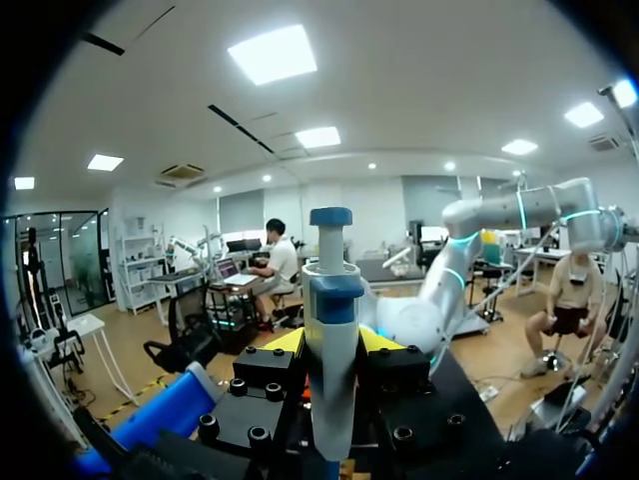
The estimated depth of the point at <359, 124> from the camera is 101.5 in.
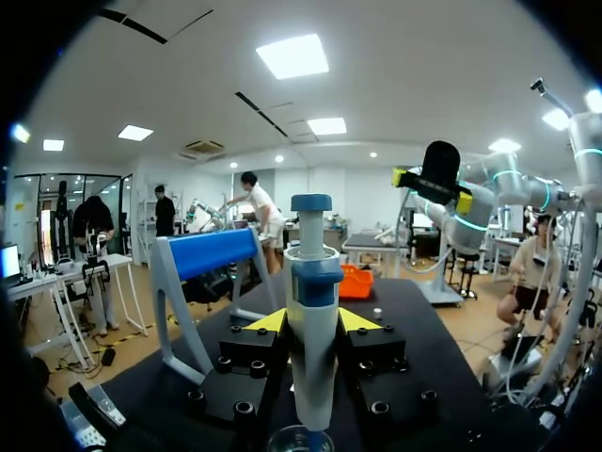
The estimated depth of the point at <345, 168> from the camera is 212.5 in.
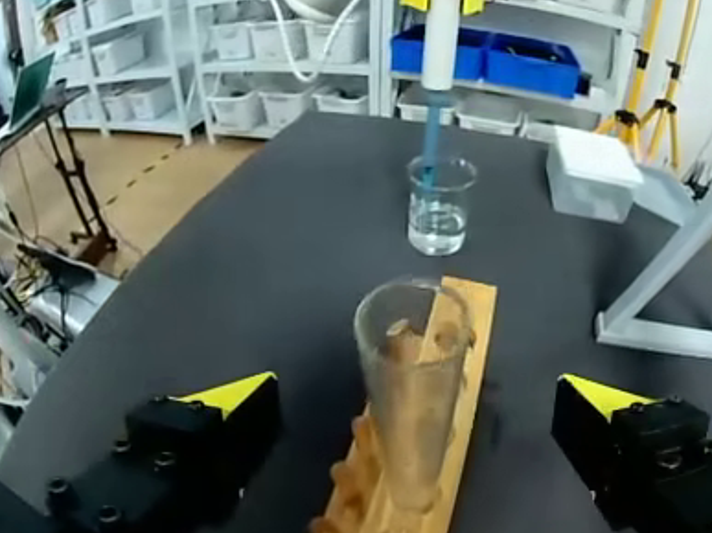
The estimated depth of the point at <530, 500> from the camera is 8.0 in.
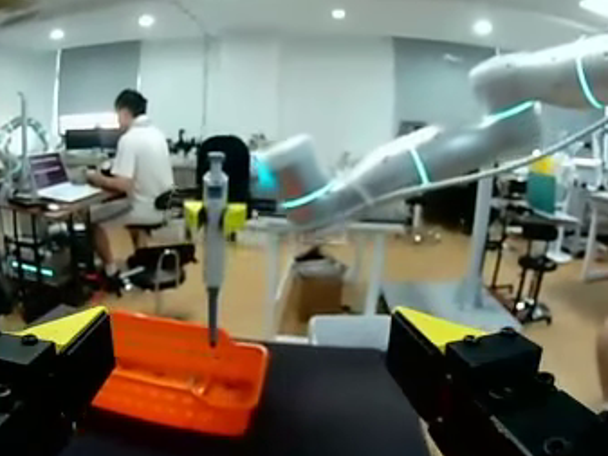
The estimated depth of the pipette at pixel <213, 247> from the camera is 15.7 in.
